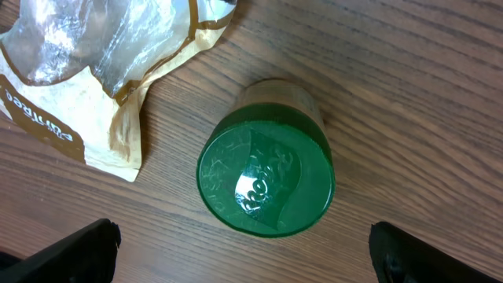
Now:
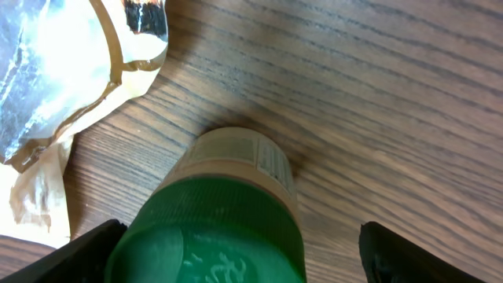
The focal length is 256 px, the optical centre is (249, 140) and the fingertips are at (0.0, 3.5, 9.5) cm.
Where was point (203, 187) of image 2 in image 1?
[264, 107]
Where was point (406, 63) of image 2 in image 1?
[425, 25]
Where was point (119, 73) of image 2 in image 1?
[194, 30]
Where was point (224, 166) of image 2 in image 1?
[276, 98]
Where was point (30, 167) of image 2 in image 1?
[123, 104]
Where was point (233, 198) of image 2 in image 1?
[287, 113]
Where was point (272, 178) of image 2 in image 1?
[308, 109]
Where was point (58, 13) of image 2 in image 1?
out of view
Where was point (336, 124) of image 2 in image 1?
[362, 79]
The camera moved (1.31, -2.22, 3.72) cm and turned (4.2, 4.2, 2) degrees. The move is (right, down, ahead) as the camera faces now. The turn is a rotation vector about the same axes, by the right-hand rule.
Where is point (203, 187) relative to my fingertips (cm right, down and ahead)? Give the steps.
In image 1: (264, 107)
Lens distortion: small
Corrected for the turn = (264, 107) rotated by (-4.2, -4.2, -2) degrees = (244, 126)
Parallax in y = 126 − 187 = -61 px
Pixels from centre = 126 − 140 = -14 px
Depth = (focal length × move down − pixels from centre × move ahead) ÷ parallax = (256 × (-2.22) − (-14) × 3.72) ÷ (-61) = (-568.32 − (-52.08)) ÷ (-61) = -516.24 ÷ (-61) = 8.5 cm
Right of the camera = (x − centre x) × depth ÷ focal length = (203 − 249) × 8.5 ÷ 256 = -1.5 cm
Down from the camera = (y − centre y) × depth ÷ focal length = (187 − 140) × 8.5 ÷ 256 = 1.6 cm
Offset = (right, down, depth) − fingertips = (-1.5, 1.6, 8.5) − (0.0, 3.5, 9.5) = (-1.5, -1.9, -1.0) cm
If I closed now, would that point be between the fingertips? no
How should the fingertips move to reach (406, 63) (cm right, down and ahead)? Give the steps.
In image 1: (425, 25)
Lens distortion: small
Corrected for the turn = (425, 25) rotated by (-4.2, -4.2, -2) degrees = (391, 46)
Parallax in y = 46 − 63 = -17 px
Pixels from centre = 46 − 140 = -94 px
Depth = (focal length × move down − pixels from centre × move ahead) ÷ parallax = (256 × (-2.22) − (-94) × 3.72) ÷ (-17) = (-568.32 − (-349.68)) ÷ (-17) = -218.64 ÷ (-17) = 12.9 cm
Right of the camera ≈ 8.1 cm
Down from the camera ≈ -3.9 cm
Offset = (right, down, depth) − fingertips = (8.1, -3.9, 12.9) − (0.0, 3.5, 9.5) = (8.1, -7.4, 3.4) cm
If I closed now, would that point be between the fingertips? no
